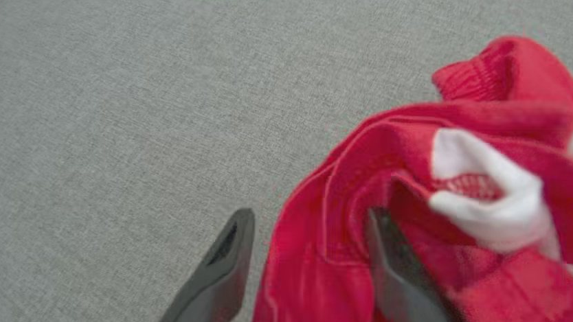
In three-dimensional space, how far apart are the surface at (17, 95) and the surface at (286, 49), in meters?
Estimated: 0.175 meters.
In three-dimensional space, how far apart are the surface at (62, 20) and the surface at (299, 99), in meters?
Estimated: 0.191 meters.
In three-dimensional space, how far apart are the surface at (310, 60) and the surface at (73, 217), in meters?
Estimated: 0.153 meters.
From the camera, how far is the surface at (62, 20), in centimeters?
25.3 centimeters.
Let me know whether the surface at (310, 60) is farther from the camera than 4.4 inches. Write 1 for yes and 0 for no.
1
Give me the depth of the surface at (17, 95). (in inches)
That's 8.9 inches.
